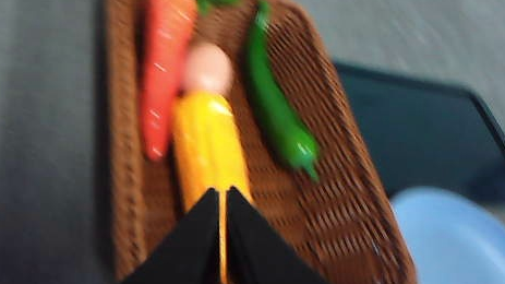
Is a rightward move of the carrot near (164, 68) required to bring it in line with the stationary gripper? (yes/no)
yes

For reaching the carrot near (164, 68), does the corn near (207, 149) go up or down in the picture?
up

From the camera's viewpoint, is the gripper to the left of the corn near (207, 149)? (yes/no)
no

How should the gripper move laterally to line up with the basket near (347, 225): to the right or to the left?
right

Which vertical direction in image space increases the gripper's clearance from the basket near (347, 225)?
up

